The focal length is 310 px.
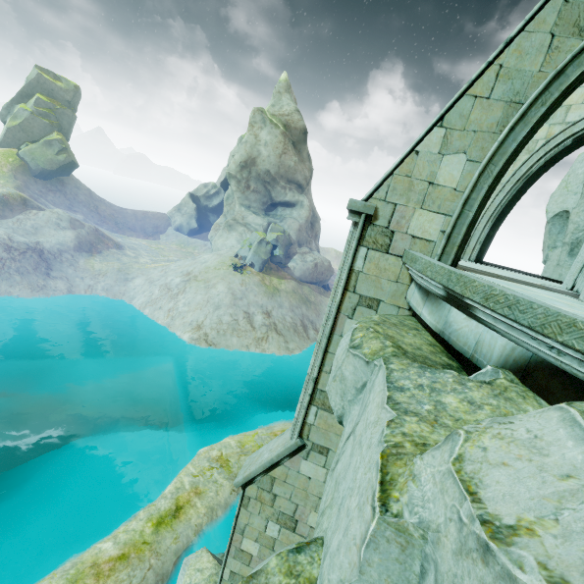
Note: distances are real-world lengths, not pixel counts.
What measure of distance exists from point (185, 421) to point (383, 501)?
1105 inches

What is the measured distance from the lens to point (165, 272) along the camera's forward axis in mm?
39335

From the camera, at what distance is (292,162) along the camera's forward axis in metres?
48.1

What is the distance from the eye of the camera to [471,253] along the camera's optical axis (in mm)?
10116

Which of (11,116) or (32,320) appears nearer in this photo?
(32,320)

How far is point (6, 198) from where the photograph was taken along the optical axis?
38286mm

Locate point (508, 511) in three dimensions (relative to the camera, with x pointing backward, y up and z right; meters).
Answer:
(-1.08, -0.77, 0.76)

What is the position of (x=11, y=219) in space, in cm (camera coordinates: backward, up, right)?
(-3752, 852, -3306)

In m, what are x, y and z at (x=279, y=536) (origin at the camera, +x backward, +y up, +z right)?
(-7.18, -5.71, -0.30)

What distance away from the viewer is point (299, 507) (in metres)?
6.86

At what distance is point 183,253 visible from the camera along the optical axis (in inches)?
2194

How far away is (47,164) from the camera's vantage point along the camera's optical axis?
167 feet

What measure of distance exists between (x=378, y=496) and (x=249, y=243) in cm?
4000

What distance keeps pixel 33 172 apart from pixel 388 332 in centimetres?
6496

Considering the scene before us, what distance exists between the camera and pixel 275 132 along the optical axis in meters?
47.1

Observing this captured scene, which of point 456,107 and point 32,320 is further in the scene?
point 32,320

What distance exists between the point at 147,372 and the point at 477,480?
31.7 metres

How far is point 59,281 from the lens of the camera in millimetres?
35383

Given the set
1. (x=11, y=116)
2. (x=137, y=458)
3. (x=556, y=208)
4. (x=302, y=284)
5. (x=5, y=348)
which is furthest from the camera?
(x=11, y=116)

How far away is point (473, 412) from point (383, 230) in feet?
11.9

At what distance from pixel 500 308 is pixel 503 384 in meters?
0.62

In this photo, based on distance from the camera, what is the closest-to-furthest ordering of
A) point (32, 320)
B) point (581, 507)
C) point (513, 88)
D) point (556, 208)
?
1. point (581, 507)
2. point (513, 88)
3. point (556, 208)
4. point (32, 320)

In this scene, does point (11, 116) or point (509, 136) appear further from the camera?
point (11, 116)
